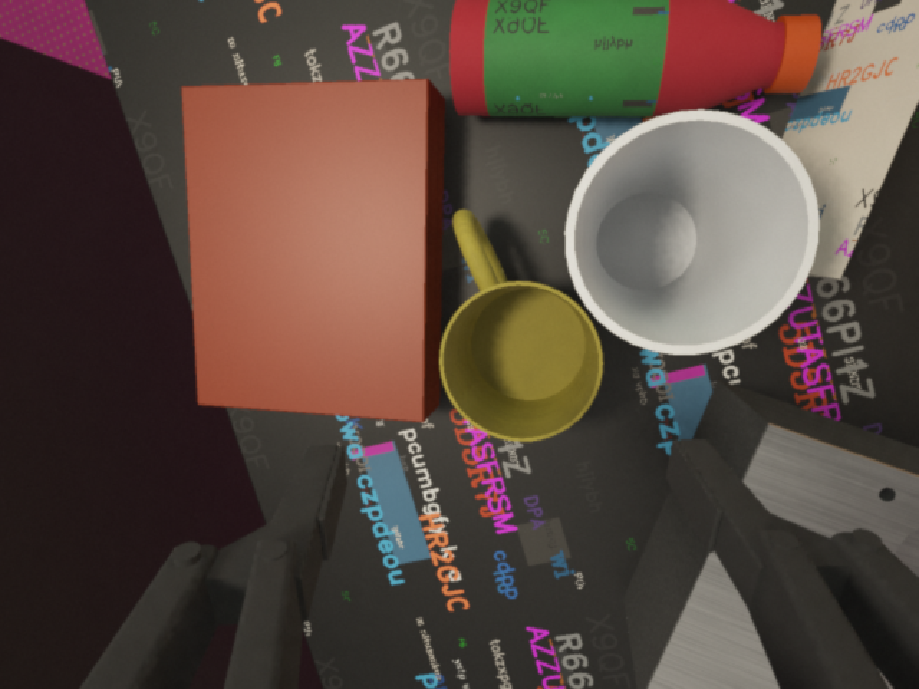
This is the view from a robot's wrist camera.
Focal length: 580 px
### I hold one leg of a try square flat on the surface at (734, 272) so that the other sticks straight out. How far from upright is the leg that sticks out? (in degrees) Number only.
84

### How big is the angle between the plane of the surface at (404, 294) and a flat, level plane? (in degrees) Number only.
0

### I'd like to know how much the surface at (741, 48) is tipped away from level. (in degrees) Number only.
24

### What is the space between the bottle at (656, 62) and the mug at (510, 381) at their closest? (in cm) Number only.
4.5

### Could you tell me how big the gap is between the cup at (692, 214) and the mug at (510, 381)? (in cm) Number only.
1.0

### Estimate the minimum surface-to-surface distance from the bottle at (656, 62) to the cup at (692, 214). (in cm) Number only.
2.6

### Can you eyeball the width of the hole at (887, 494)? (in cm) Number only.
0.6

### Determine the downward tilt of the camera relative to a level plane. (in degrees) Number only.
76

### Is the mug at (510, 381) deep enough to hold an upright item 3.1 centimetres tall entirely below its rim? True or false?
true

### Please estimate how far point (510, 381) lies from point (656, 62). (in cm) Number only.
16.4

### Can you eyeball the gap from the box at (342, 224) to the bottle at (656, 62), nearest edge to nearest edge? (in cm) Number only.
1.2

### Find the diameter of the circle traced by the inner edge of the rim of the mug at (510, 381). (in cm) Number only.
7.0

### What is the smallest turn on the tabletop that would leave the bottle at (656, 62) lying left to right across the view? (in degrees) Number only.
3

